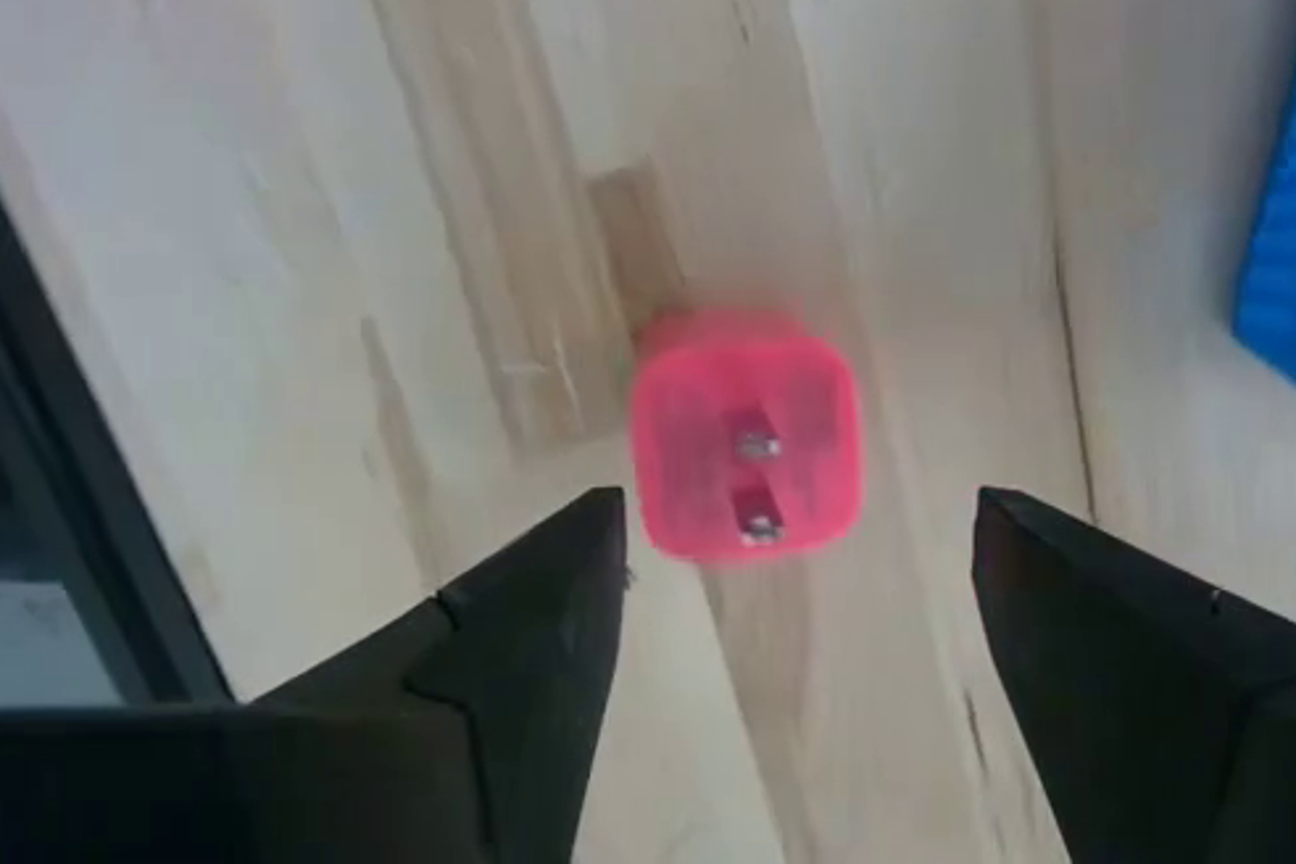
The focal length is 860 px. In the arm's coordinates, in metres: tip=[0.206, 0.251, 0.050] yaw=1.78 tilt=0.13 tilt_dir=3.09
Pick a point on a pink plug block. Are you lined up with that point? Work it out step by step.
Pink plug block: at (744, 406)
Where the gripper would land: (797, 454)
Gap right in the picture: about -0.009 m
Gap up in the picture: about 0.008 m
Picture right, in the arm's axes = (cos(yaw), sin(yaw)) = (cos(1.78), sin(1.78)) = (-0.208, 0.978)
Picture up, in the arm's axes = (-sin(yaw), cos(yaw)) = (-0.978, -0.208)
Move = gap right * picture right + gap up * picture up = -0.009 * (-0.208, 0.978) + 0.008 * (-0.978, -0.208) = (-0.006, -0.010) m
Goal = tip + move = (0.206, 0.251) + (-0.006, -0.010) = (0.200, 0.241) m
Distance to move = sqrt((-0.006)^2 + (-0.010)^2) = 0.012 m
Lined up (within 0.02 m)? 0.012 < 0.02, so yes
